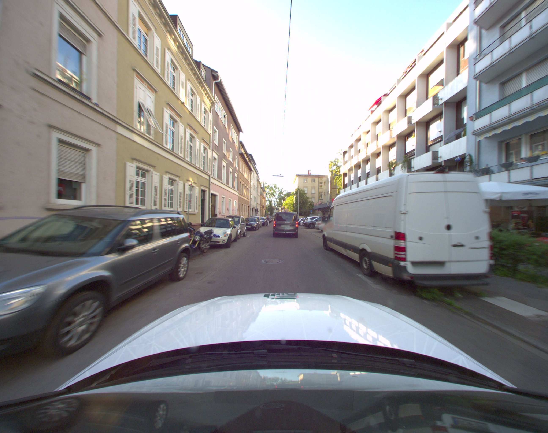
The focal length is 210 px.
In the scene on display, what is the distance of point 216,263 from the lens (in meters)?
6.58

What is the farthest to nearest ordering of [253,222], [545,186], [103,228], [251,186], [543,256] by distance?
[251,186]
[253,222]
[545,186]
[543,256]
[103,228]

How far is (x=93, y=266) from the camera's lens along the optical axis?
2582mm

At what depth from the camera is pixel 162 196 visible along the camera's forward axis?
10678 millimetres

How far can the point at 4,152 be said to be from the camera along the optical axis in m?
4.59

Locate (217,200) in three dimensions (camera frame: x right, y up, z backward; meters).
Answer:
(-6.05, 1.48, -20.52)

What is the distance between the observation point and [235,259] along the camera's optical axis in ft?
23.8

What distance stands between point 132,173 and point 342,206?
8525 mm

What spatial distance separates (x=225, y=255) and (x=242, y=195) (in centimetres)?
2615

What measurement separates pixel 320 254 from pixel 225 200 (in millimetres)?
16919

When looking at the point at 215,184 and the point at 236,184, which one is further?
the point at 236,184

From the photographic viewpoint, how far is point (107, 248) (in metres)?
2.84

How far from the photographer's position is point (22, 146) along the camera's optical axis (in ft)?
16.1

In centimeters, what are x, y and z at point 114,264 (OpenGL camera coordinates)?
(-226, -67, -284)

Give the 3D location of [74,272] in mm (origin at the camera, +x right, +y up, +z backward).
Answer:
(-2325, -645, -2348)

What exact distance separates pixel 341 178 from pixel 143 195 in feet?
174

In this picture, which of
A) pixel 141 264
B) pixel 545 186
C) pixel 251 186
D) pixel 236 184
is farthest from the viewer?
pixel 251 186

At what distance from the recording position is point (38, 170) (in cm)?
524

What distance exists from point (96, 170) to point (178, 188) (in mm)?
5493

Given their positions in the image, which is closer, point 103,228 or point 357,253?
point 103,228

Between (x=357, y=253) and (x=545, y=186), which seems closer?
(x=357, y=253)

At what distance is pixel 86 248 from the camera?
285 cm

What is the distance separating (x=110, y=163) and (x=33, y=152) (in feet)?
7.63
